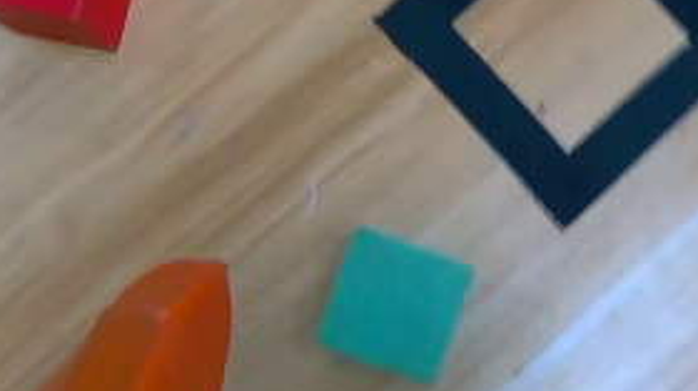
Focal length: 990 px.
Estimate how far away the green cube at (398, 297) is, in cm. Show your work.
Actual span ≈ 4.0 cm
Edge pixels: (375, 364), (417, 244)
Span in pixels = √((417 − 375)² + (364 − 244)²) = 127 px
Distance from the camera = focal length × actual span / span in pixels = 990 × 4.0 / 127 = 31.2 cm
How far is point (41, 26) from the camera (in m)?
0.336
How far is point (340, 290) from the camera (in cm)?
30.8
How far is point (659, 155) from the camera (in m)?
0.354
